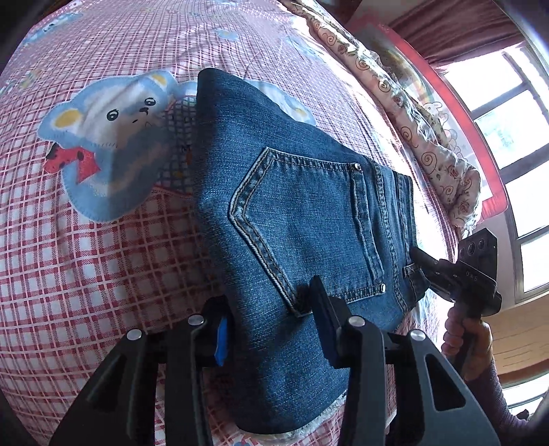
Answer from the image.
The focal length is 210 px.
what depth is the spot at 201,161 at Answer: ~10.1 centimeters
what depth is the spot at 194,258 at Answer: ~11.8 centimeters
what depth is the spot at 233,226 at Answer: ~10.0 centimeters
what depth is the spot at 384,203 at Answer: ~19.8 centimeters
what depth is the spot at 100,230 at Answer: ~9.0 centimeters
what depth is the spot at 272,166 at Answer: ~12.9 centimeters
